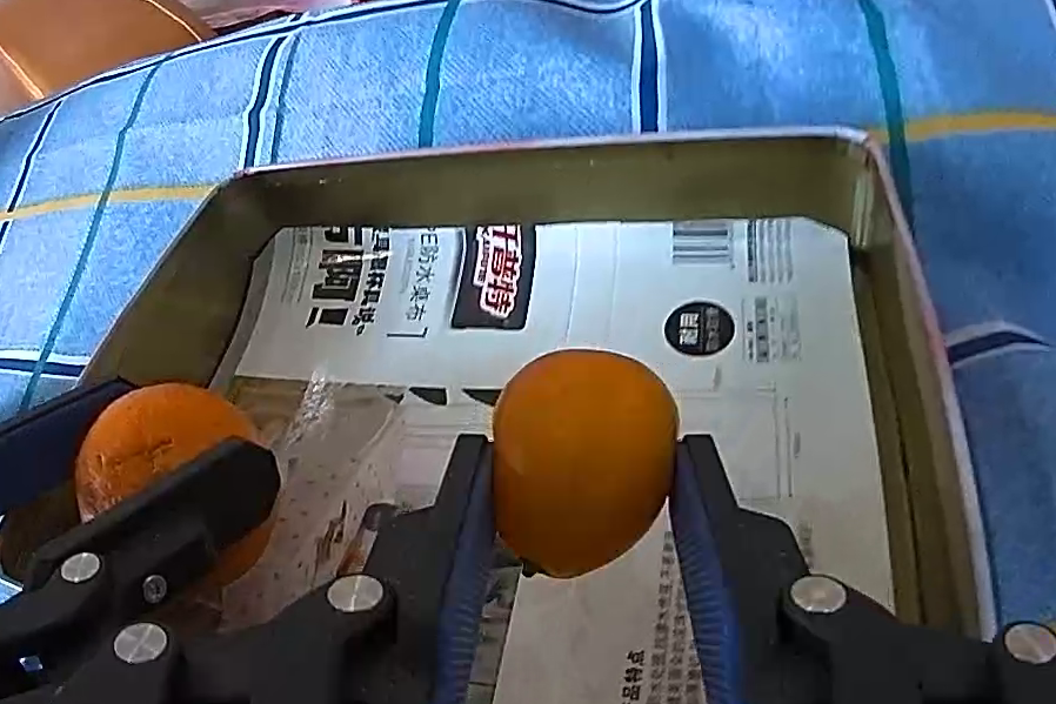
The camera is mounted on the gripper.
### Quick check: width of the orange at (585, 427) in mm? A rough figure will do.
29

